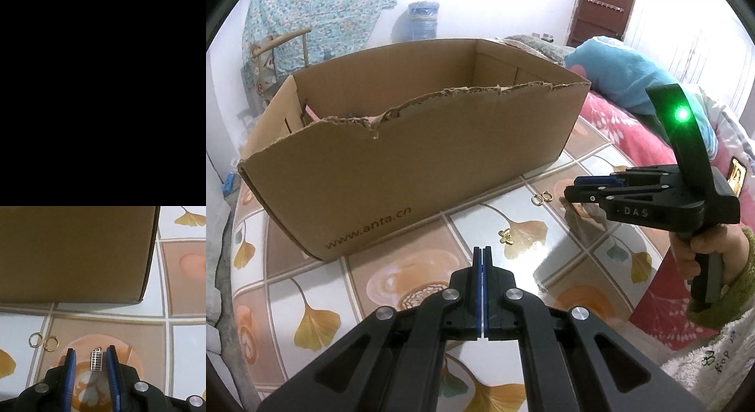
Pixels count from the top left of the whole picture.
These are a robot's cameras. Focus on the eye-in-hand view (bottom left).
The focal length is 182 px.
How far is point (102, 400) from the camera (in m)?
0.11
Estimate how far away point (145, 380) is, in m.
0.12
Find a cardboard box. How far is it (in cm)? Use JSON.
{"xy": [44, 241], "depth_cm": 9.9}
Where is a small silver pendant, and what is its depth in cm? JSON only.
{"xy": [96, 361], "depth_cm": 12.9}
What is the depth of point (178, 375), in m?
0.11
